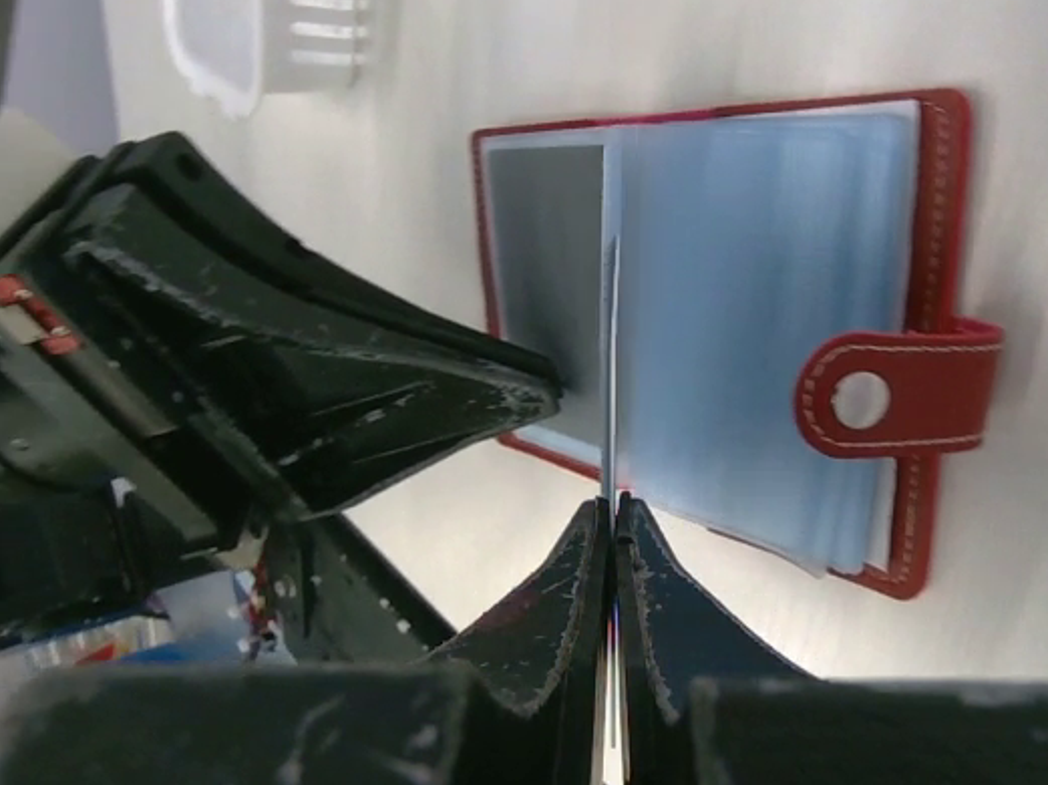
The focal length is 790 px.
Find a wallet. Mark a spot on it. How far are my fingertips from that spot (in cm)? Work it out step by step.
Where the fingertips would meet: pixel (615, 516), depth ≈ 14.9 cm
Wallet: pixel (731, 276), depth ≈ 18.0 cm
Ahead = object depth - fingertip depth = 18.0 - 14.9 = 3.1 cm
Right of the fingertips ≈ 2.6 cm
Down from the fingertips ≈ -5.0 cm
Straight-line distance = √(ahead² + right² + down²) = √(3.1² + 2.6² + (-5.0)²) = 6.4 cm
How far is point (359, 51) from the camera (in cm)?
30.0
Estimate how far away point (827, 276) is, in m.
0.163
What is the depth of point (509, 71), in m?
0.237
